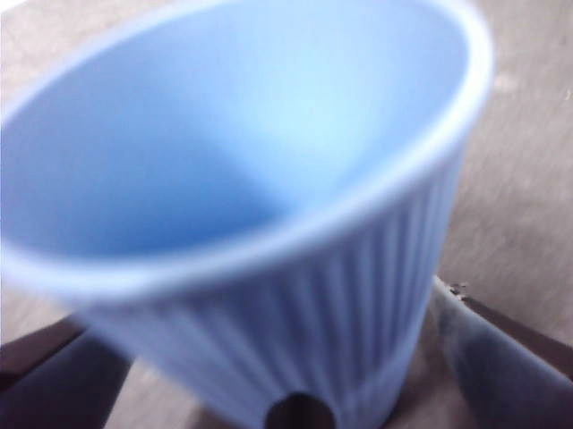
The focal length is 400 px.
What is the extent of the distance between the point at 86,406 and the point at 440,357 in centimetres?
11.6

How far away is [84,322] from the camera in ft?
0.284

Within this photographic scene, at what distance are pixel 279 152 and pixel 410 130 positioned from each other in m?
0.044

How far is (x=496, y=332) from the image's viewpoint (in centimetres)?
8.4

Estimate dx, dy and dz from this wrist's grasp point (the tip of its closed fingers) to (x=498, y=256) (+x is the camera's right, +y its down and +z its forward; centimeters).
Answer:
(8.1, -0.9, 2.7)

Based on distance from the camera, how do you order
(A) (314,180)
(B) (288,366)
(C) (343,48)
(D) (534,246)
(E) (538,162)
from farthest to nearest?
(E) (538,162) → (D) (534,246) → (A) (314,180) → (C) (343,48) → (B) (288,366)

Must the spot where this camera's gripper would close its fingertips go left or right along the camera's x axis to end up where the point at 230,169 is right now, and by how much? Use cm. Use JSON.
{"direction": "left", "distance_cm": 1.9}

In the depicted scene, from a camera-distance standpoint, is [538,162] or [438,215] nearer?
[438,215]

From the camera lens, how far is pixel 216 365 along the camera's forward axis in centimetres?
6.9

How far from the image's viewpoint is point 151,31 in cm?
9.6

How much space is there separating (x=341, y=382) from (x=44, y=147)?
0.074m

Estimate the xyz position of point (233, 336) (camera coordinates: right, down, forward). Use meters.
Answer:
(-0.009, 0.019, 0.062)

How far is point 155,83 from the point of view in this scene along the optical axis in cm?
9.9

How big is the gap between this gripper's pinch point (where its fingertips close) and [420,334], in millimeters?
49

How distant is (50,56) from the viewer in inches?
18.55

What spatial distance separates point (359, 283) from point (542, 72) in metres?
0.245

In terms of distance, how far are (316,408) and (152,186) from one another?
66 mm

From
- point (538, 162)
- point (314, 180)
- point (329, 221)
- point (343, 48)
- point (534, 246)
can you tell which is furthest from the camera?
point (538, 162)

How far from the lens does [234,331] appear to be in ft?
0.200

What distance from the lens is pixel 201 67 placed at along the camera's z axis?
104 mm

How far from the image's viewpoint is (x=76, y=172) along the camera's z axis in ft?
0.277

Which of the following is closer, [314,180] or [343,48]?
[343,48]

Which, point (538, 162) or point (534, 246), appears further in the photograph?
point (538, 162)

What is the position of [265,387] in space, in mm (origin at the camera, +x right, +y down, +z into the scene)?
(-5, 33, 76)

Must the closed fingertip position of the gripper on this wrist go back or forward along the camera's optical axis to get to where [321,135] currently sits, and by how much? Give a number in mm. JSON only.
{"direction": "back", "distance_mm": 20}

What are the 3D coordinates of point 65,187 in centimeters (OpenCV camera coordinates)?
(-4.6, -0.5, 8.2)

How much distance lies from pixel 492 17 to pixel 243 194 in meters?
0.282
